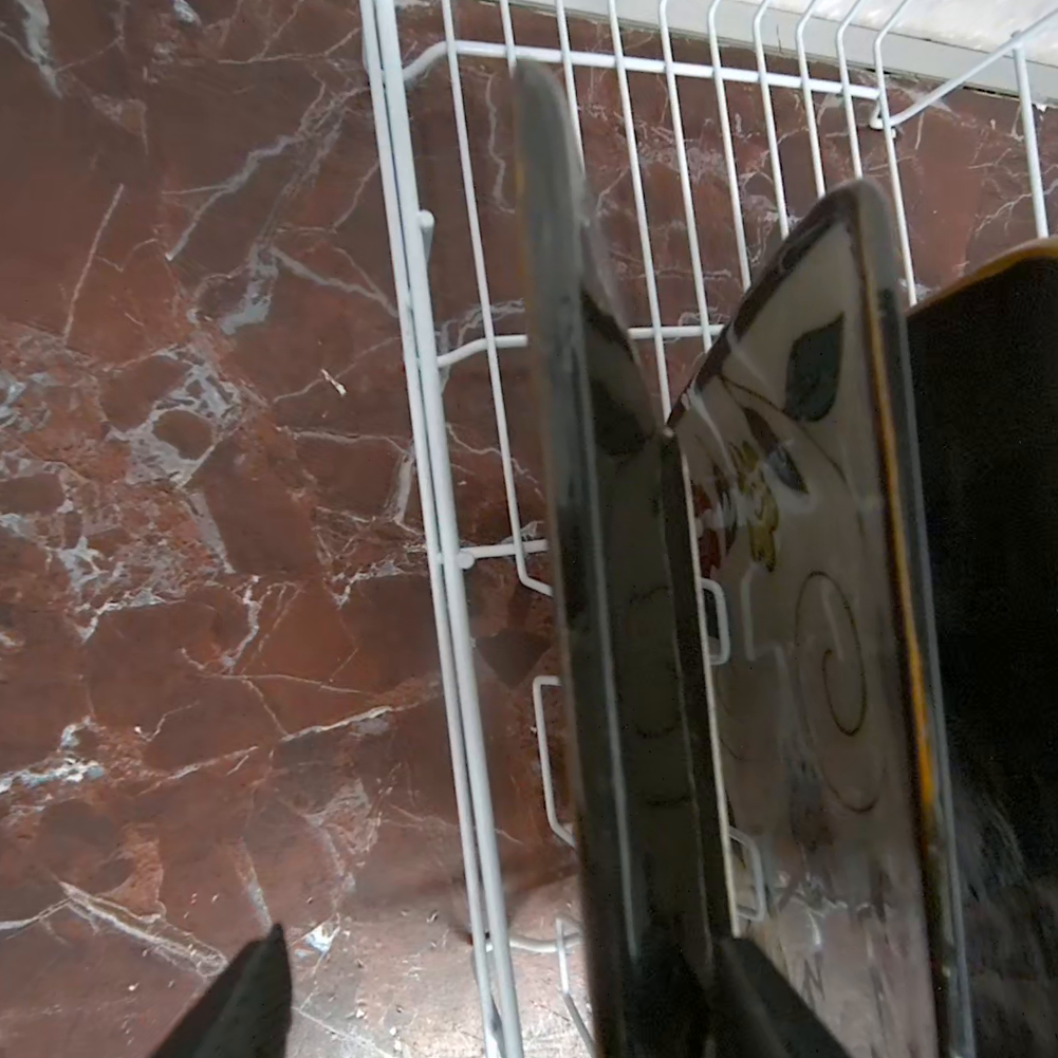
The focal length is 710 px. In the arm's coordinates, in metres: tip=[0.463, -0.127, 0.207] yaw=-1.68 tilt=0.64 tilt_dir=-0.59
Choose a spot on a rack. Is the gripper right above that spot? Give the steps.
Rack: at (810, 68)
Going straight down, the gripper lands at: (329, 762)
Offset right in the image ~ 0.243 m
Offset up in the image ~ 0.325 m
Image right, in the arm's axes = (cos(yaw), sin(yaw)) = (cos(-1.68), sin(-1.68)) = (-0.109, -0.994)
Image up, in the arm's axes = (-sin(yaw), cos(yaw)) = (0.994, -0.109)
Move = offset right * image right + offset up * image up = 0.243 * (-0.109, -0.994) + 0.325 * (0.994, -0.109) = (0.297, -0.277) m
Target = tip + move = (0.463, -0.127) + (0.297, -0.277) = (0.760, -0.404) m
Distance to move = sqrt(0.297**2 + (-0.277)**2) = 0.406 m
Lined up (within 0.02 m)? 0.406 >= 0.02, so no
